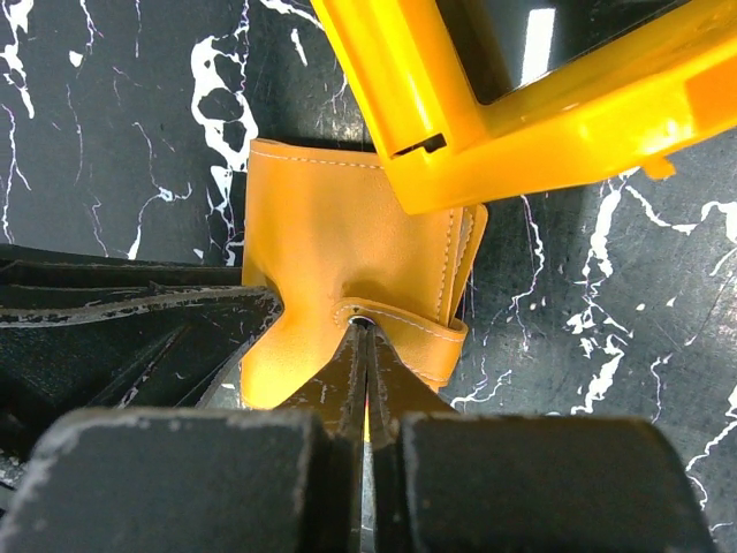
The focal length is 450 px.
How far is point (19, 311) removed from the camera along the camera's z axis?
98 millimetres

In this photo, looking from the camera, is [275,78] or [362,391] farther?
[275,78]

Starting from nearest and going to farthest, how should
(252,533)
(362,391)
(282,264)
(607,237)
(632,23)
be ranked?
(252,533)
(362,391)
(632,23)
(607,237)
(282,264)

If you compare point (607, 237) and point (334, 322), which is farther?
point (334, 322)

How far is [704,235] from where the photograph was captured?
0.417 feet

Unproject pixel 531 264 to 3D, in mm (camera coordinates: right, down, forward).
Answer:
(51, -5, 144)

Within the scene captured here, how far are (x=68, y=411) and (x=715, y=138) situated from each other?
7.28 inches

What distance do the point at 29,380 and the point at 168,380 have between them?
0.036 meters

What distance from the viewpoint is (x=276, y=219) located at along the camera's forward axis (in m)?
0.151

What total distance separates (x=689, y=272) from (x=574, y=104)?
0.099m

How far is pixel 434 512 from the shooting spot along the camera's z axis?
0.100ft

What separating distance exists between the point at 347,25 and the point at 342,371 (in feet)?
0.257

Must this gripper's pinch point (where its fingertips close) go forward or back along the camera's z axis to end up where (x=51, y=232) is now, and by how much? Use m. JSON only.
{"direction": "forward", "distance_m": 0.051}

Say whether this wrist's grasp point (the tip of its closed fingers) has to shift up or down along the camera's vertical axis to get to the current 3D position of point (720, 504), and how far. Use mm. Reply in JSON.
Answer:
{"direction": "down", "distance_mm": 57}

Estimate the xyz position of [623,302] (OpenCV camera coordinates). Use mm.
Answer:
(78, 7, 140)

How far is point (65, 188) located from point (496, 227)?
0.177 meters

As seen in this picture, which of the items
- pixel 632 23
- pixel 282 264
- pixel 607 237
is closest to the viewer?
pixel 632 23

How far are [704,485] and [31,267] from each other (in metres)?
0.223

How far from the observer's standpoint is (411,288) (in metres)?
0.143

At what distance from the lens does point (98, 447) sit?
1.30 inches

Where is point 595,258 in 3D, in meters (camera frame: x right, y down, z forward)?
(0.068, -0.007, 0.138)

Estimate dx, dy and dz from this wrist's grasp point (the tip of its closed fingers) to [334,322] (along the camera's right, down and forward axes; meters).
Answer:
(-0.011, -0.005, 0.006)

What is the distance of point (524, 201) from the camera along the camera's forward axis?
138mm

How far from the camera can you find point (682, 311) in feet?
0.446

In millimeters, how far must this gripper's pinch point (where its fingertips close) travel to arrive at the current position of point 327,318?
17

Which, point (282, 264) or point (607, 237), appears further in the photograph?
point (282, 264)

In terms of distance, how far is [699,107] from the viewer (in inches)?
2.11
